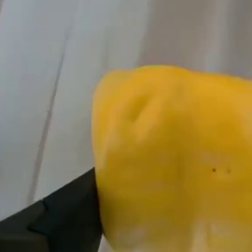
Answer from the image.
Kindly provide the distance between the yellow toy pepper @ (192, 171) and point (130, 62). (in centimeters)
Answer:
10.0
So is point (130, 62) further from the camera than 40 centimetres, would you say? (Y/N)
Answer:
N.
I need to know which is nearer the camera, point (119, 207) or point (118, 27).
Answer:
point (119, 207)
Distance of the yellow toy pepper @ (192, 171) from the lens, in centimeters?
Answer:
7.8
Range to point (241, 173), in centimeters?
Answer:
7.5
Depth estimate for point (159, 173), please. (in centimeters)
Answer:
7.9
Quick one: depth of point (86, 179), in centimeters?
Answer:
9.2
